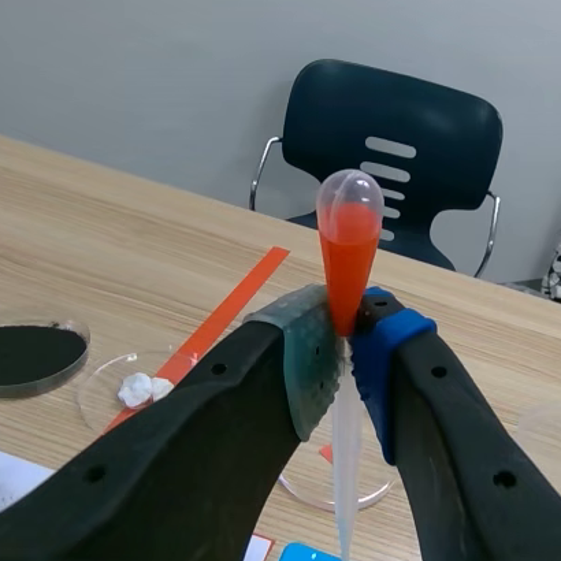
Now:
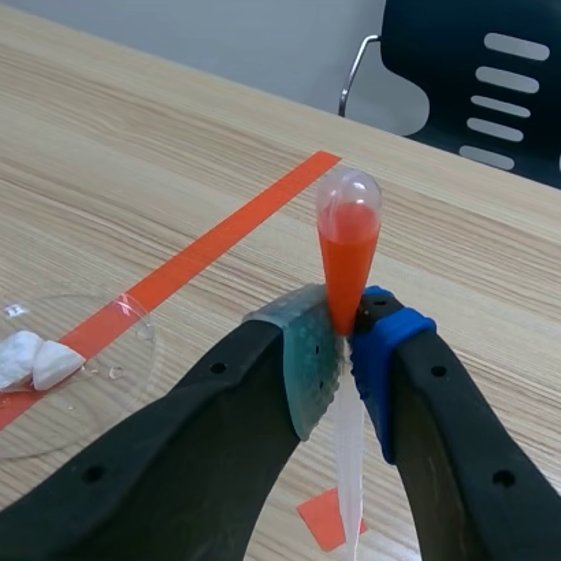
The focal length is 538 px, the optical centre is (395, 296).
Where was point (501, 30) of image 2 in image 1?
[378, 135]
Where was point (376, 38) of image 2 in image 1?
[279, 140]
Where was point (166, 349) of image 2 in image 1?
hidden
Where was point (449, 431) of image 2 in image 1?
on the gripper
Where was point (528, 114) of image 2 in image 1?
[403, 197]
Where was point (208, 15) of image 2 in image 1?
[129, 118]
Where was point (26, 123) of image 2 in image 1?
[58, 234]
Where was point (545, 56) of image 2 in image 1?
[413, 155]
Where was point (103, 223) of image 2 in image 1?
[146, 305]
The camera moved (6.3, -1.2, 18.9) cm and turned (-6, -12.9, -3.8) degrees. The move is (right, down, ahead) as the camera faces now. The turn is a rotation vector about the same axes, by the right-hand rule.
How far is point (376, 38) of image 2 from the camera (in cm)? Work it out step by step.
In image 1: (279, 140)
Lens distortion: small
With the camera's turn undone = (279, 140) rotated by (6, 12.9, 3.8) degrees = (413, 77)
Disparity in y = 77 - 38 = 39 px
Pixels from centre = 77 - 296 = -219 px
Depth = (focal length * move down - pixels from centre * move ahead) / disparity = (538 * (-1.2) - (-219) * 18.9) / 39 = (-645.6 - (-4139.1)) / 39 = 3493.5 / 39 = 89.6 cm
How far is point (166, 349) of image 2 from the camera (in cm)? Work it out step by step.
In image 1: hidden, so can't triangulate
Depth ≈ 24.9 cm
